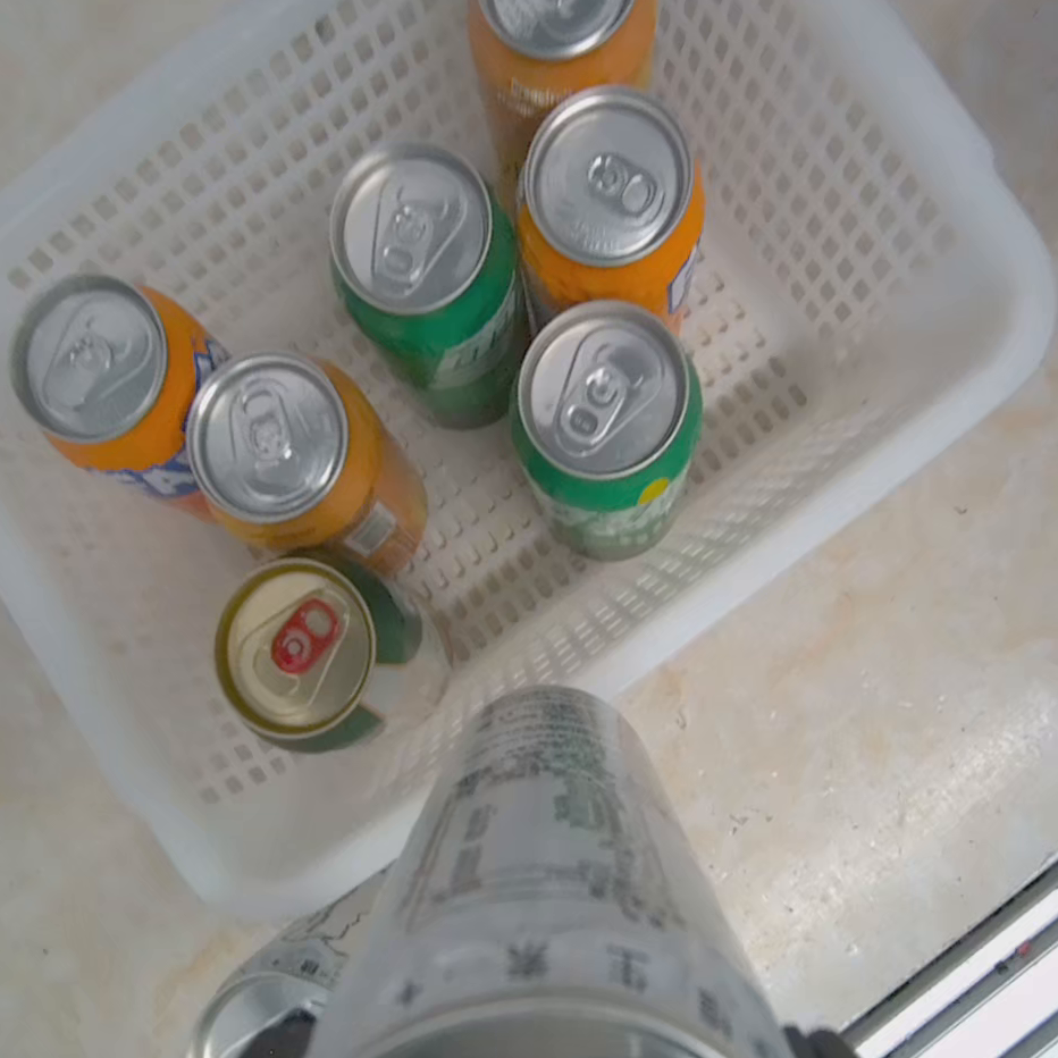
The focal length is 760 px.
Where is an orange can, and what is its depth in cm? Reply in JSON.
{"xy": [561, 16], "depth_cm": 24.6}
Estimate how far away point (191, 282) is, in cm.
33.2
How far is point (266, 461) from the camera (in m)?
0.251
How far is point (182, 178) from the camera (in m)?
0.301
